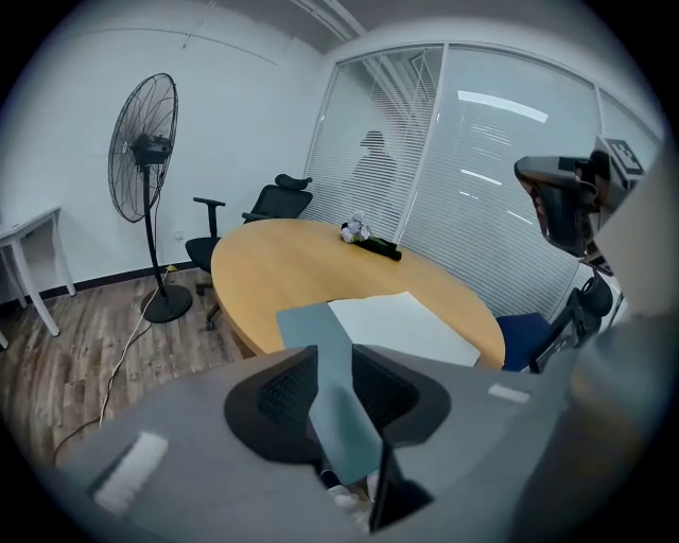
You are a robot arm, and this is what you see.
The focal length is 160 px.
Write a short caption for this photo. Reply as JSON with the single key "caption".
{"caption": "A gripper reaching toward an oval table in an office meeting room"}

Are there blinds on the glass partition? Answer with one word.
Yes

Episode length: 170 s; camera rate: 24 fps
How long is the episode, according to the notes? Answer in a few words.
170 s

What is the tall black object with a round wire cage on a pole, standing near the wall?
A pedestal fan

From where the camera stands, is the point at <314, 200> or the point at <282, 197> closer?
point at <282, 197>

